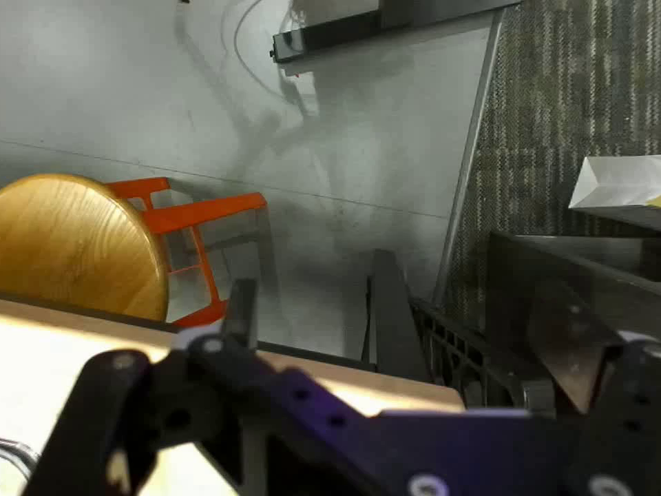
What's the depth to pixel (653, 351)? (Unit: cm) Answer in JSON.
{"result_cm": 12}
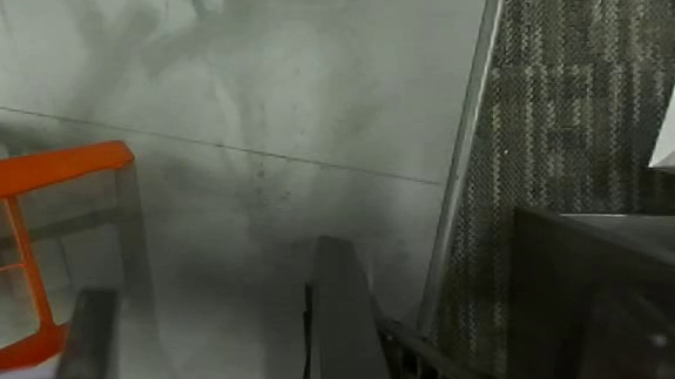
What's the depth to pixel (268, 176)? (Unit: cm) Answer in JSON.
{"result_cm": 128}
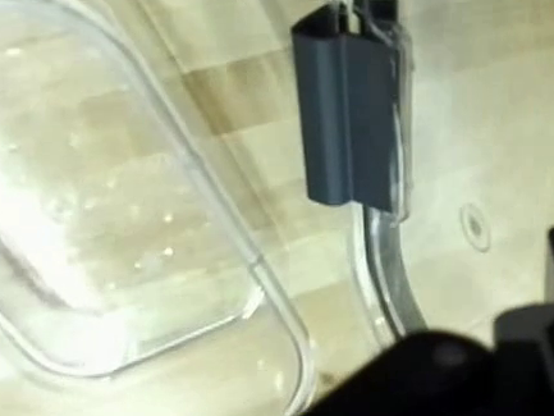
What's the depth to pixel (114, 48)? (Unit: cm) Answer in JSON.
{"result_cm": 33}
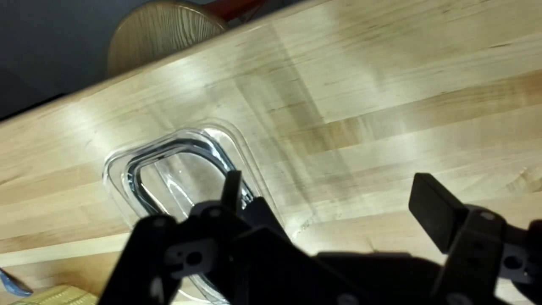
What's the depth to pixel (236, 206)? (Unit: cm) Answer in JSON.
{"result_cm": 13}
